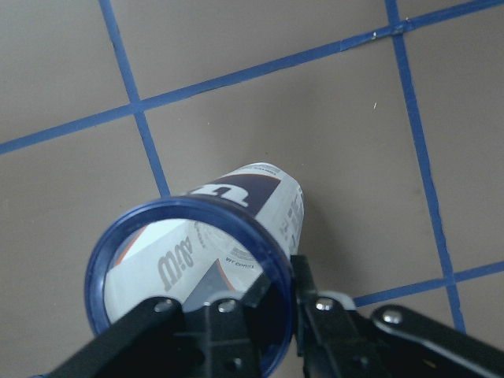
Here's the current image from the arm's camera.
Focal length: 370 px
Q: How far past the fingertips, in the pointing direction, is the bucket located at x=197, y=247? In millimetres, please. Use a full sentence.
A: Along the gripper's pointing direction, the bucket lies ahead of the fingertips by 36 mm.
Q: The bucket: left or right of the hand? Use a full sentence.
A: To center on the bucket, the arm must translate left.
